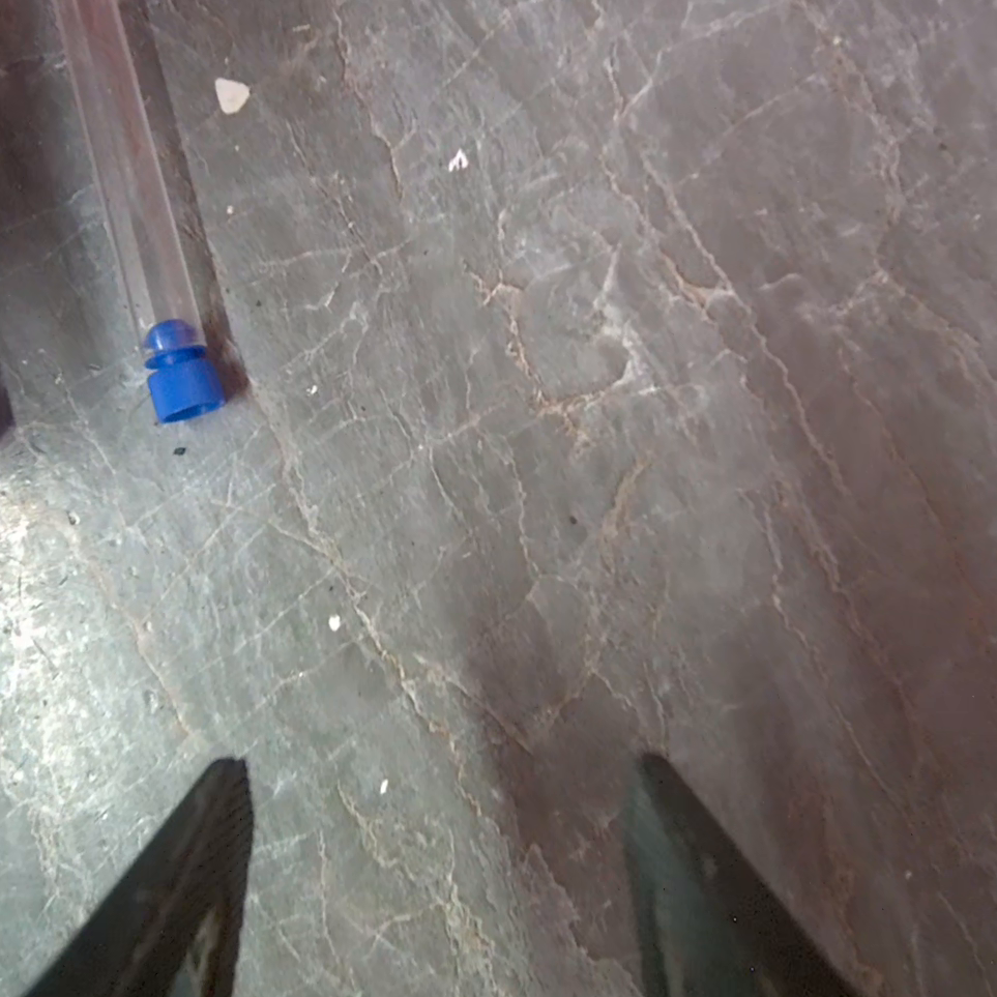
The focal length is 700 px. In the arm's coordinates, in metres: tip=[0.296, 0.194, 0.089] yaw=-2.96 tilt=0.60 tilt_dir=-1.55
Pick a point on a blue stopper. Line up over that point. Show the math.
Blue stopper: at (186, 389)
Going straight down, the gripper lands at: (397, 679)
Error right in the picture ≈ -0.050 m
Error up in the picture ≈ 0.063 m
Picture right, in the arm's axes = (cos(yaw), sin(yaw)) = (cos(-2.96), sin(-2.96)) = (-0.984, -0.181)
Picture up, in the arm's axes = (-sin(yaw), cos(yaw)) = (0.181, -0.984)
Move = error right × picture right + error up × picture up = -0.050 × (-0.984, -0.181) + 0.063 × (0.181, -0.984) = (0.061, -0.053) m
Goal = tip + move = (0.296, 0.194) + (0.061, -0.053) = (0.357, 0.141) m
Length of the move = √(0.061² + (-0.053)²) = 0.081 m
Already lined up (within 0.02 m)? 0.081 ≥ 0.02, so no
